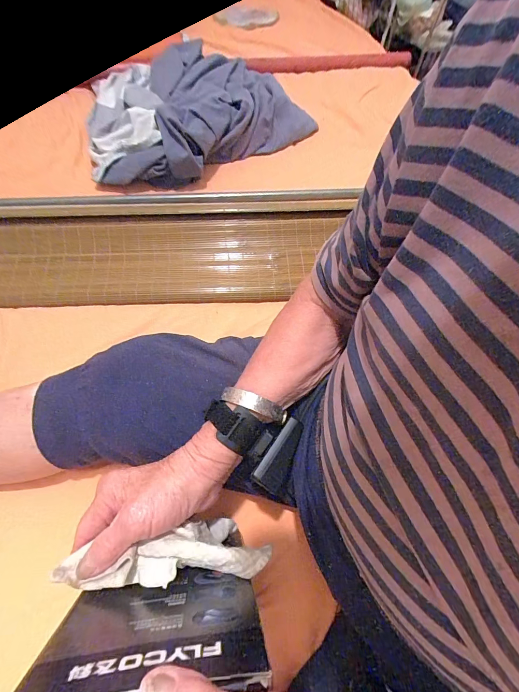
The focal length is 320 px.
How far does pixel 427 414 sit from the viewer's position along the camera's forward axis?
0.574 feet

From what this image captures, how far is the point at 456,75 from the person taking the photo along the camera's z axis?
0.538 ft

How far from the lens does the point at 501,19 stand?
149 mm

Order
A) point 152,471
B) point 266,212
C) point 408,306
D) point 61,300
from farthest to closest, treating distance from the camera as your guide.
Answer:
point 266,212 → point 61,300 → point 152,471 → point 408,306

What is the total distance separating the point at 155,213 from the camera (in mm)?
564

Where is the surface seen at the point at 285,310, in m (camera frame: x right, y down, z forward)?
(0.027, -0.037, 0.328)

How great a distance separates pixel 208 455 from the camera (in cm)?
27.0

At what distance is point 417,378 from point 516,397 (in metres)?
0.05

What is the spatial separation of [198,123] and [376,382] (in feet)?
2.15

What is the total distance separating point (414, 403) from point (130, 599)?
0.26m

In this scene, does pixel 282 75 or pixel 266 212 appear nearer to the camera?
pixel 266 212

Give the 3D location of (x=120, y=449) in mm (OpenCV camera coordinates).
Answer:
(-143, 107, 328)

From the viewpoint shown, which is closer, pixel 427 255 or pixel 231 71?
pixel 427 255

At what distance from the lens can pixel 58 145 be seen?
70.6 cm

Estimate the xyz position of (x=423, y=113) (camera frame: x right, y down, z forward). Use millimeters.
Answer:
(92, -130, 177)

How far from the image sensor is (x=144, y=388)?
0.33 metres

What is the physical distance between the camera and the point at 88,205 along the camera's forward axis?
1.985ft

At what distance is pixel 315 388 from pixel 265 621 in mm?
249

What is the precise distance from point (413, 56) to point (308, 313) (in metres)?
1.13

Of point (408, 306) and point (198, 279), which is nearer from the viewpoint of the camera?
point (408, 306)

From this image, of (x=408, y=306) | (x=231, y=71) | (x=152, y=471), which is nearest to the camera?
(x=408, y=306)

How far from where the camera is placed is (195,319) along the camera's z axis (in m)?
0.51

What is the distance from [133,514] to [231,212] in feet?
1.62
